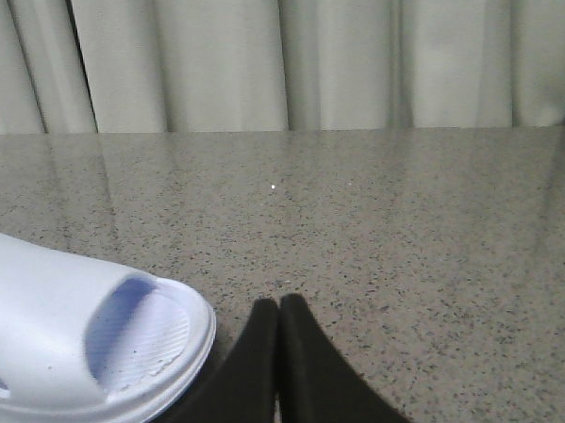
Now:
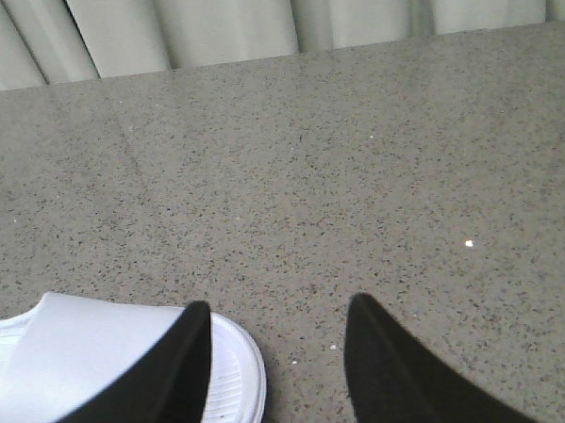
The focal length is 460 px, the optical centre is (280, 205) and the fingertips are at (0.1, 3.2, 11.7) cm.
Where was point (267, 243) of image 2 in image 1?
[236, 248]
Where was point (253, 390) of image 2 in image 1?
[198, 336]
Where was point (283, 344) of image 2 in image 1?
[239, 324]
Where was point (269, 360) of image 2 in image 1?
[221, 337]
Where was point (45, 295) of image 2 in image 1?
out of view
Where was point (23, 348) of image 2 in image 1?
out of view
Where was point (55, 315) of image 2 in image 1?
out of view
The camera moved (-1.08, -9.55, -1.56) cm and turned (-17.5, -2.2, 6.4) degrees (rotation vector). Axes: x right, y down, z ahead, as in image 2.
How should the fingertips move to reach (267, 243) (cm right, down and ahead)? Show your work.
Match in image 1: (236, 248)
Lens distortion: small
With the camera's turn undone = (236, 248) rotated by (17.5, 2.2, -6.4) degrees = (250, 110)
Shift in y = 110 - 243 = -133 px
Pixels from centre = 110 - 205 = -95 px
Depth = (focal length * move down - pixels from centre * move ahead) / shift = (460 * (-9.55) - (-95) * (-1.56)) / (-133) = (-4393 - 148.2) / (-133) = -4541.2 / (-133) = 34.1 cm
Right of the camera = (x - centre x) * depth / focal length = (267 - 280) * 34.1 / 460 = -1.0 cm
Down from the camera = (y - centre y) * depth / focal length = (243 - 205) * 34.1 / 460 = 2.8 cm
From the fingertips = (right, down, depth) - fingertips = (-1.0, 2.8, 34.1) - (0.1, 3.2, 11.7) = (-1.1, -0.4, 22.4) cm
Is that point where the fingertips would close? no
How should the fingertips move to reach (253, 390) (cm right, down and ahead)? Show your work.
Match in image 1: (198, 336)
Lens distortion: small
With the camera's turn undone = (198, 336) rotated by (17.5, 2.2, -6.4) degrees = (226, 199)
Shift in y = 199 - 390 = -191 px
Pixels from centre = 199 - 205 = -6 px
Depth = (focal length * move down - pixels from centre * move ahead) / shift = (460 * (-9.55) - (-6) * (-1.56)) / (-191) = (-4393 - 9.36) / (-191) = -4402.36 / (-191) = 23.0 cm
Right of the camera = (x - centre x) * depth / focal length = (253 - 280) * 23.0 / 460 = -1.4 cm
Down from the camera = (y - centre y) * depth / focal length = (390 - 205) * 23.0 / 460 = 9.2 cm
From the fingertips = (right, down, depth) - fingertips = (-1.4, 9.2, 23.0) - (0.1, 3.2, 11.7) = (-1.5, 6.0, 11.3) cm
Is that point where the fingertips would close? no
